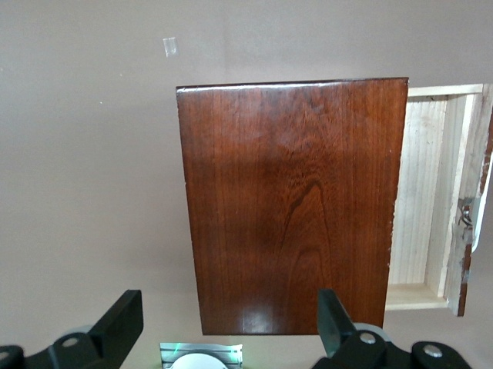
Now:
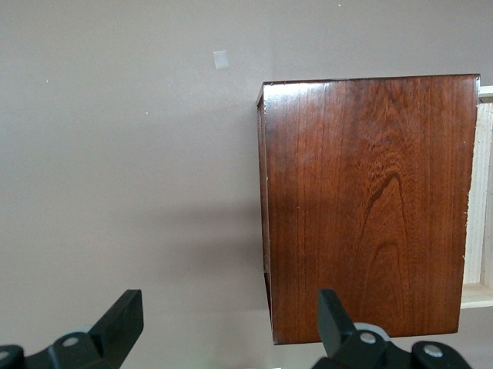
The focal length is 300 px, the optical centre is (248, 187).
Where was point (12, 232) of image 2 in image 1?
out of view
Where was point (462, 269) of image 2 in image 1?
[387, 276]
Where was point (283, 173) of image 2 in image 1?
[200, 179]
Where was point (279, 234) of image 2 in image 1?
[200, 236]
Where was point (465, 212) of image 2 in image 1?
[391, 222]
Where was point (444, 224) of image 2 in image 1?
[369, 233]
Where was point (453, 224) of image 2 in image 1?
[378, 232]
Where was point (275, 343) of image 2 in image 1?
[204, 333]
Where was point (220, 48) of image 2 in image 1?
[170, 35]
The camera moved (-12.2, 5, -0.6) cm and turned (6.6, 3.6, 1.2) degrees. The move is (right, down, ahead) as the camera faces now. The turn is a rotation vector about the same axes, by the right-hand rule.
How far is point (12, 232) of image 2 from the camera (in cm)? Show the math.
In image 1: out of view, so can't triangulate
Depth ≈ 57.8 cm
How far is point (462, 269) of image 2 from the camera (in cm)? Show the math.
In image 1: (387, 276)
Lens distortion: small
Without the rotation = (387, 276) rotated by (-6.6, -3.6, -1.2) degrees = (372, 309)
Shift in x = 372 - 462 = -90 px
Pixels from centre = 372 - 248 = 124 px
Depth = (focal length · move right - pixels from centre · move ahead) / shift = (300 · (-12.2) - 124 · (-0.6)) / (-90) = (-3660 - (-74.4)) / (-90) = -3585.6 / (-90) = 39.8 cm
